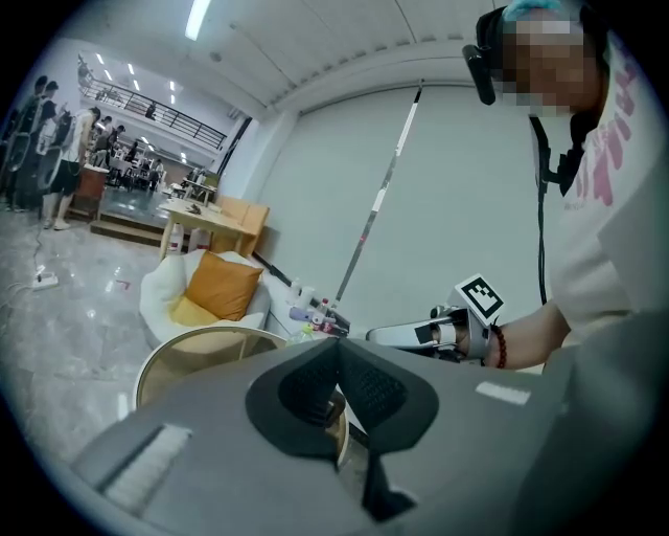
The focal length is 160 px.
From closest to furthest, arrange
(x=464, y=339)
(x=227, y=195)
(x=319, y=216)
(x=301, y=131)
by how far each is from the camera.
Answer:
(x=464, y=339) < (x=319, y=216) < (x=301, y=131) < (x=227, y=195)

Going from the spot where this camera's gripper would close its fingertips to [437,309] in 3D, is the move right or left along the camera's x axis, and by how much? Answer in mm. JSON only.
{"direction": "right", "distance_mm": 150}

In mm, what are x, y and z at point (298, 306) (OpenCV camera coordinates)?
(-249, 282, 1011)

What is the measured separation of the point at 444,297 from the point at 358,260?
0.54 meters

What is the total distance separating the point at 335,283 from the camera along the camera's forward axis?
41.87 inches

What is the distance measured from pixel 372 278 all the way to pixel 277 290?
732 millimetres

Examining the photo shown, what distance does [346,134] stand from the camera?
122.1cm

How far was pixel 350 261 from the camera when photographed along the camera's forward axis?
1019mm

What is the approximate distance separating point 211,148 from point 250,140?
16.131 feet

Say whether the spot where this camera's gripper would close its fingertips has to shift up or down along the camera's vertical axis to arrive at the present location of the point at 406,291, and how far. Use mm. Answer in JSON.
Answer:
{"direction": "down", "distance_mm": 96}

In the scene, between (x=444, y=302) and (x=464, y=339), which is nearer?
(x=464, y=339)

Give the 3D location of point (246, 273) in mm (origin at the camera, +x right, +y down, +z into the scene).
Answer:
(-561, 63, 908)

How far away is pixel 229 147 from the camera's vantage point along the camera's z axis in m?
4.88

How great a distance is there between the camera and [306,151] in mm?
1521

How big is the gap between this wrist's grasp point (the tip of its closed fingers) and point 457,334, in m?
0.15

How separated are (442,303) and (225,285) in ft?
4.04

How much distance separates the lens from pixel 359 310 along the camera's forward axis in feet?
3.07

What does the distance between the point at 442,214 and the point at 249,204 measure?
175.0cm

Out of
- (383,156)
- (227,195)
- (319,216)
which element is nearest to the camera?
(383,156)

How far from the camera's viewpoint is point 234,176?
7.383 feet

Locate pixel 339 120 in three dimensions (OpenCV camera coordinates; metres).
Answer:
(0.033, -1.498, 1.322)

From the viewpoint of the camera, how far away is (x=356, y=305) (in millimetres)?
948

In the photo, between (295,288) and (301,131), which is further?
(301,131)

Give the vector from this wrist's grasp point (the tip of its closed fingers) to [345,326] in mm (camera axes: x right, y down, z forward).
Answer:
(52, 346, 859)

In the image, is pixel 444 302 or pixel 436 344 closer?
pixel 436 344

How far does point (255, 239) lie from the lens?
1.34m

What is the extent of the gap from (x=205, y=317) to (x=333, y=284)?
85.1 cm
